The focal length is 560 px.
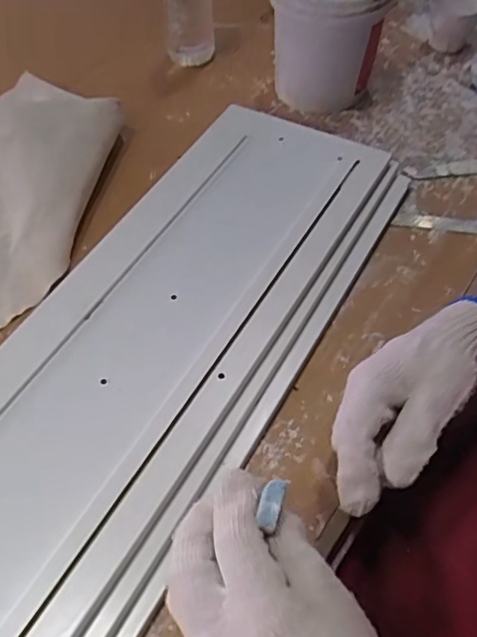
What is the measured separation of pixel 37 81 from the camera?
0.70 m

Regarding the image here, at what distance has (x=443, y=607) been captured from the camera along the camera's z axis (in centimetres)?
37.9

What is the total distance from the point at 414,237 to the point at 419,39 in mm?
346

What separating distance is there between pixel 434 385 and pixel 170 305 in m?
0.21

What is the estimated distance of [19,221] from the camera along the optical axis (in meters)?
0.53

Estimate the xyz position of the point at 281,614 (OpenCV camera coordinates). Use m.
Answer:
(0.018, 0.126, 0.227)

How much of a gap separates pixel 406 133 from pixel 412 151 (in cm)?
2.8

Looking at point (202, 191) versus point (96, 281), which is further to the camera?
point (202, 191)

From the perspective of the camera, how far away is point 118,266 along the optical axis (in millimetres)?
474

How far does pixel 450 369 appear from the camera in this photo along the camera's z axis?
34.1cm

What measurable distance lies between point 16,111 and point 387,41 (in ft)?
1.53

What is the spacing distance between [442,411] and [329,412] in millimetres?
109

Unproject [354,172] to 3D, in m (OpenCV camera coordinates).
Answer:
(0.108, -0.135, 0.548)

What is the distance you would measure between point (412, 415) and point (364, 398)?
30mm

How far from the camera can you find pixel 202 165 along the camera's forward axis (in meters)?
0.56

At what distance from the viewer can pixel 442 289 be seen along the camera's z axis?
50.4 centimetres

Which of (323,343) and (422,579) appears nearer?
(422,579)

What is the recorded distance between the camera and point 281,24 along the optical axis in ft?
1.97

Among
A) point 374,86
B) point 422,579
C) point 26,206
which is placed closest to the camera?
point 422,579

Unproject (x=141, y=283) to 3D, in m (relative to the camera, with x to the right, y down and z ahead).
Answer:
(-0.080, -0.028, 0.464)

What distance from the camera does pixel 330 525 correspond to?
1.260ft

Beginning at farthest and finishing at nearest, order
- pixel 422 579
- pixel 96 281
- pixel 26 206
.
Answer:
pixel 26 206, pixel 96 281, pixel 422 579
